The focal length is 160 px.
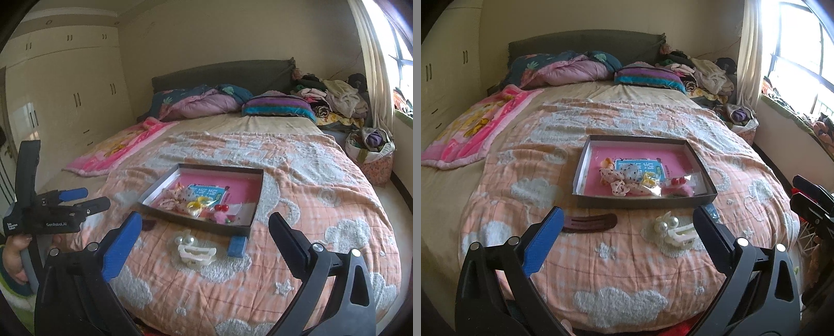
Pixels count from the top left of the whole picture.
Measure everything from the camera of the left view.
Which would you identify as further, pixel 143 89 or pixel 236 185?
pixel 143 89

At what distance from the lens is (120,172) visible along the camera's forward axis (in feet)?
2.045

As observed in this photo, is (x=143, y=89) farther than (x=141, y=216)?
Yes

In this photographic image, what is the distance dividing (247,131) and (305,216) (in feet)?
2.232

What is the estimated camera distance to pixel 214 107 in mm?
1388

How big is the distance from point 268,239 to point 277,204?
106 mm

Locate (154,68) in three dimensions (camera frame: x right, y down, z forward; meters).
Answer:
(-0.865, -1.721, 2.214)

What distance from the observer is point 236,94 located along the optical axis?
132.2 centimetres

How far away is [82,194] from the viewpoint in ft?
0.726

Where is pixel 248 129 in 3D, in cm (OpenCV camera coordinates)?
(26.3, -24.7, 92.7)

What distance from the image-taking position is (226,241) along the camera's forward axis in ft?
1.005

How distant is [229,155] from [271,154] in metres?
0.170

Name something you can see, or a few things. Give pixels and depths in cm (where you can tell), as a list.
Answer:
- brown hair clip (148,224): 36.8 cm
- cloth basket (374,157)
- shallow dark box (191,224): 33.5 cm

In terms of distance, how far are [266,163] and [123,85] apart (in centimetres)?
304.1

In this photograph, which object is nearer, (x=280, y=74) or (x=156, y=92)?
(x=280, y=74)

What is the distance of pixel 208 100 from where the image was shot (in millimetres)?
1393

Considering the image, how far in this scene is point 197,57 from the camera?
197.4cm

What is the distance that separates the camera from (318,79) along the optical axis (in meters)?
1.345
